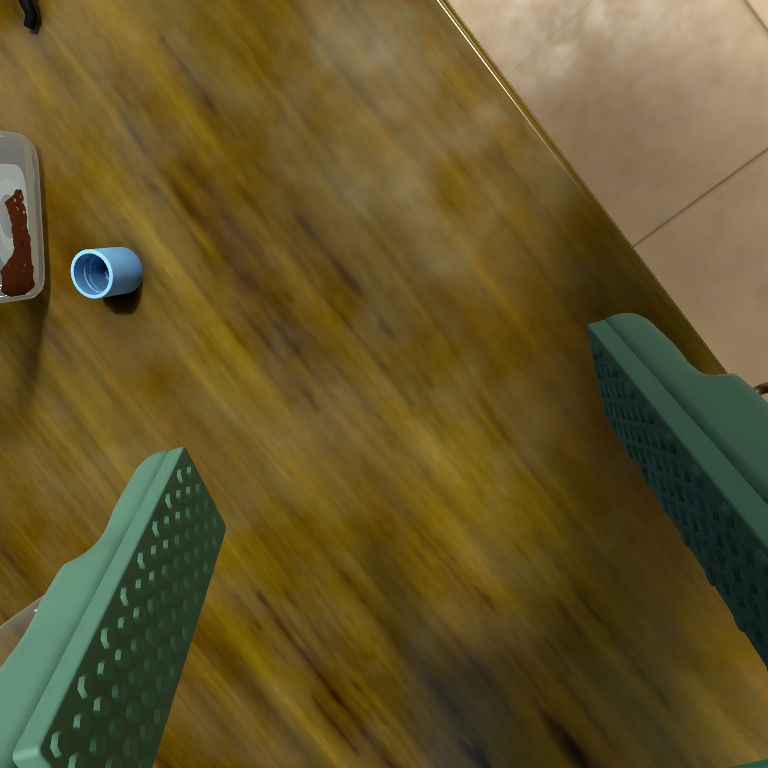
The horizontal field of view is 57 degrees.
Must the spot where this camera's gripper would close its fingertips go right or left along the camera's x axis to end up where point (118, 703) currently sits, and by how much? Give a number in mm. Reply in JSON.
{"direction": "left", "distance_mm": 39}

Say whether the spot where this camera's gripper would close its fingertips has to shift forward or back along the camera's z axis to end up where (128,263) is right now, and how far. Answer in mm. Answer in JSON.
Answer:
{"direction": "forward", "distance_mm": 189}

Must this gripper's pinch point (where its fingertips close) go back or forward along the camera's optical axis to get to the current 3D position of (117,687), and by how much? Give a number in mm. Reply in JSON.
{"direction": "back", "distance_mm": 49}

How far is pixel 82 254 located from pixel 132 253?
2.5 centimetres

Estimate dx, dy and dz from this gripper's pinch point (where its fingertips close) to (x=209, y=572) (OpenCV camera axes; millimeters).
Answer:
(-36, 28, -11)

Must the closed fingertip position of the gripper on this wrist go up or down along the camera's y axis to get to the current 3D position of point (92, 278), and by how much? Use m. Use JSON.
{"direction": "up", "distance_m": 0.060}

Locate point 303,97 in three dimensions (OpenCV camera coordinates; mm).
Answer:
(-35, -125, 305)

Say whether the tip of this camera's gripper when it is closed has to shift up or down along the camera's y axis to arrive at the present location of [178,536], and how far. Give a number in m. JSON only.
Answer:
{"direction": "down", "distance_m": 0.019}

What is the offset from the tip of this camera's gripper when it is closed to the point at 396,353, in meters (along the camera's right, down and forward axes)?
(0.004, -0.022, 0.175)

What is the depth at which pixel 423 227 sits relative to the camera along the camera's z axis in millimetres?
304

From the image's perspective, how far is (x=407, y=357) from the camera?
320mm

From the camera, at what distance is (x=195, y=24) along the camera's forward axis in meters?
0.310

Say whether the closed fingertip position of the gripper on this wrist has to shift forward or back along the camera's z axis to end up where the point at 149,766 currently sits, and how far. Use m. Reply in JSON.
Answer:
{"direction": "back", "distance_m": 0.047}

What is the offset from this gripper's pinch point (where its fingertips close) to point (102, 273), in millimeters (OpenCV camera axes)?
(-142, -63, 202)

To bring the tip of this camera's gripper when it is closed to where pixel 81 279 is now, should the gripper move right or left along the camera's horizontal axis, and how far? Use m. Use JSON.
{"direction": "left", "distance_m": 0.146}

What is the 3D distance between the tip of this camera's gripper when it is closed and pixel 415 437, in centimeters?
18.3

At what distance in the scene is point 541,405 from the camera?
30.9 centimetres

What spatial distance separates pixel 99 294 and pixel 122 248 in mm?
29

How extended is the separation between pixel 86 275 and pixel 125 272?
0.069 ft

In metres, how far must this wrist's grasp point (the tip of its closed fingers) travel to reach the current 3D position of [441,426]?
0.179
